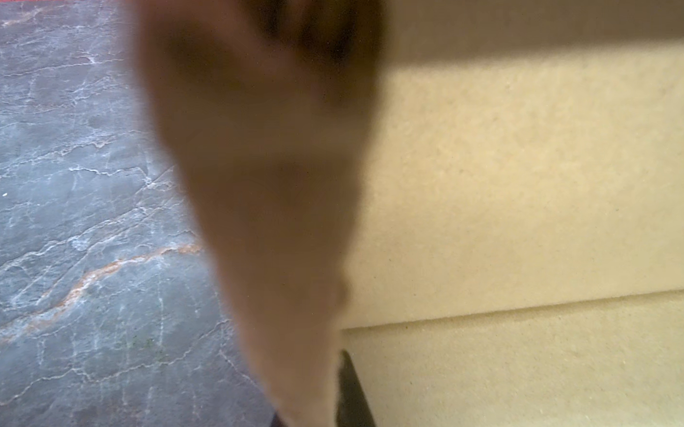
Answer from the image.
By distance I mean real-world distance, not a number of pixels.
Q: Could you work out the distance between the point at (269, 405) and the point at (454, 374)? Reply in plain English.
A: ~3.2 inches
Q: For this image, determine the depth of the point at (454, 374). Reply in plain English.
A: Its depth is about 6.0 inches.
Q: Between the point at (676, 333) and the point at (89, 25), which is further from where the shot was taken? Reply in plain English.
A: My answer is the point at (89, 25).
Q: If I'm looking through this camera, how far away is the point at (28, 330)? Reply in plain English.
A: I'd estimate 6.3 inches.
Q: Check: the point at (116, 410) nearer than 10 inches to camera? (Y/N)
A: Y
